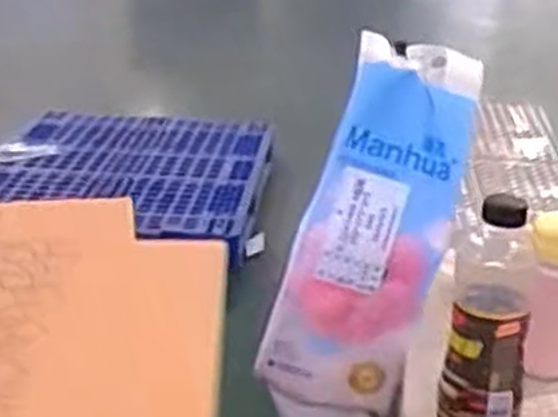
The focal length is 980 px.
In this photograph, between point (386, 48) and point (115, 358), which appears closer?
point (115, 358)

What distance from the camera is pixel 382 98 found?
1.057 m

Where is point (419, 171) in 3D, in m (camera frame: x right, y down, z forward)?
(0.153, -0.040, 1.059)

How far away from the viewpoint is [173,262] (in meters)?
0.922

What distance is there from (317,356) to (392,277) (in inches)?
4.80

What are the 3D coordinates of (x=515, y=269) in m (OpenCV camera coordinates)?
(0.213, 0.055, 0.864)

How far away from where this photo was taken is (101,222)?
101.0 centimetres

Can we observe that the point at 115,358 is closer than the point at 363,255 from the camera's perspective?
Yes

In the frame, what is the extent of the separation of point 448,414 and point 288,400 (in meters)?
0.252

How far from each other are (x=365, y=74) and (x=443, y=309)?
273mm

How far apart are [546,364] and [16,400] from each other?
567 mm

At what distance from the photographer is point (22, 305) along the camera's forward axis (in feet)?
2.731

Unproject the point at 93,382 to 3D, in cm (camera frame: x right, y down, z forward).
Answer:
(-13.3, 12.5, 70.8)

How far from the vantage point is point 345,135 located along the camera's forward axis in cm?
106.2

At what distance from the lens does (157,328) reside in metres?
0.794

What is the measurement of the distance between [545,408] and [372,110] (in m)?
0.364

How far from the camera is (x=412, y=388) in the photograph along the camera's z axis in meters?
1.065

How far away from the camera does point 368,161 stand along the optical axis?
106.5 cm

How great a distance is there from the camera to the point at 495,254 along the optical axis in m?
0.851

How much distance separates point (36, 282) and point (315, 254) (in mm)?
318
